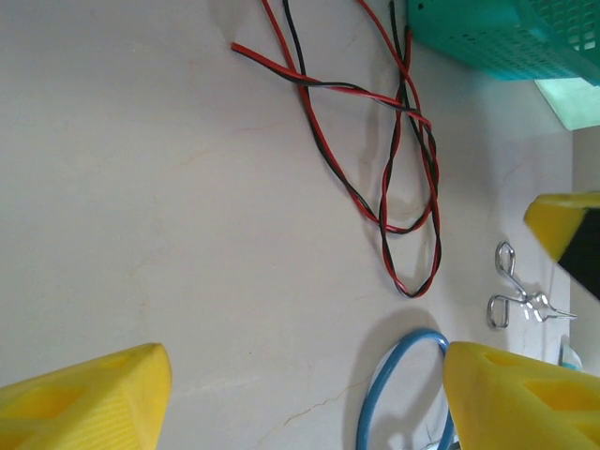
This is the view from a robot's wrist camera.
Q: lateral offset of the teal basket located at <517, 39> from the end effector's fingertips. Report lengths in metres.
About 0.167 m right.
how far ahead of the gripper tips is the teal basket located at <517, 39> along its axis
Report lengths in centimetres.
The teal basket located at <517, 39>: 25.3 cm.
